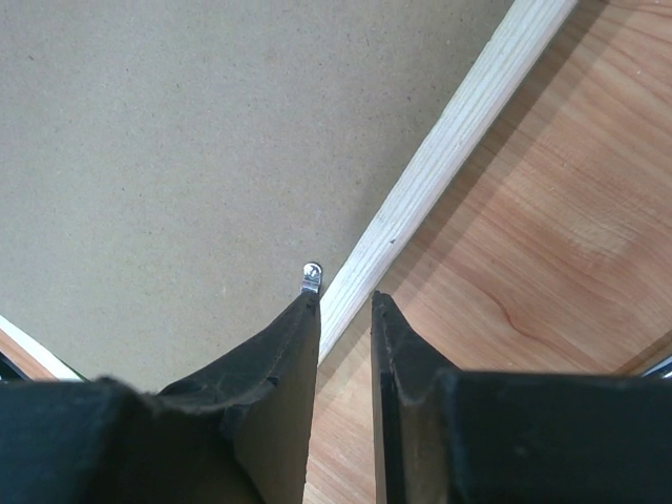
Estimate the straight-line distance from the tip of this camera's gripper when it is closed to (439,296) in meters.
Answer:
0.053

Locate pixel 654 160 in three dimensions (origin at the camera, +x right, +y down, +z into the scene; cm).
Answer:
(10.3, -3.0, 13.9)

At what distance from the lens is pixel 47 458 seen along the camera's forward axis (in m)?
0.032

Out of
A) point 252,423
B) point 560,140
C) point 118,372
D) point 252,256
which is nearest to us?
point 252,423

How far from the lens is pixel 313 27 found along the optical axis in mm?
160

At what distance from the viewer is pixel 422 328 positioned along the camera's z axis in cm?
19.0

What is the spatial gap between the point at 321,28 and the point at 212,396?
0.137 m

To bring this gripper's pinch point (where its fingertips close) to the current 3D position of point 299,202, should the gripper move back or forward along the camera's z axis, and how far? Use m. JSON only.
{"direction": "forward", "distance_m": 0.035}

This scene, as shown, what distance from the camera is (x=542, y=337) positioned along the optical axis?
6.75 inches

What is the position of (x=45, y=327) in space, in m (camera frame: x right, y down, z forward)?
(-0.171, 0.044, 0.272)

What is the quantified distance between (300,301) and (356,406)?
104mm

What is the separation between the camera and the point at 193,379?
0.080 m

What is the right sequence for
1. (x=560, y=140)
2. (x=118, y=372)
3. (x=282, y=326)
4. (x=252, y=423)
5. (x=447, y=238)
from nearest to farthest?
1. (x=252, y=423)
2. (x=282, y=326)
3. (x=560, y=140)
4. (x=447, y=238)
5. (x=118, y=372)

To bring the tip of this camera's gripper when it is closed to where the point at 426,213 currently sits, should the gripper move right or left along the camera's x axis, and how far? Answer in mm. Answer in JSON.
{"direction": "right", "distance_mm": 32}

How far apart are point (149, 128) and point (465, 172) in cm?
13.8

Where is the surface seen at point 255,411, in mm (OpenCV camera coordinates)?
(-11, 22, 62)

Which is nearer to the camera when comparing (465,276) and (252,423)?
(252,423)

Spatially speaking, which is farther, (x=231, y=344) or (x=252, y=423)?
(x=231, y=344)

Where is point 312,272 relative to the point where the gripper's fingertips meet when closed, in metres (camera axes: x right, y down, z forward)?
(-0.011, -0.008, 0.043)

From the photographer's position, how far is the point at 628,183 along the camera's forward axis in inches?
5.68

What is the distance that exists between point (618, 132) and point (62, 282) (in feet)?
0.900

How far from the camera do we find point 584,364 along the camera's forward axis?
0.168 m

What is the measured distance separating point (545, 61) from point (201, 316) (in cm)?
18.5

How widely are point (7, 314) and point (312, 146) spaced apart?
231 mm

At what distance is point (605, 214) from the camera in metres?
0.150

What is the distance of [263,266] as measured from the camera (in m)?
0.201
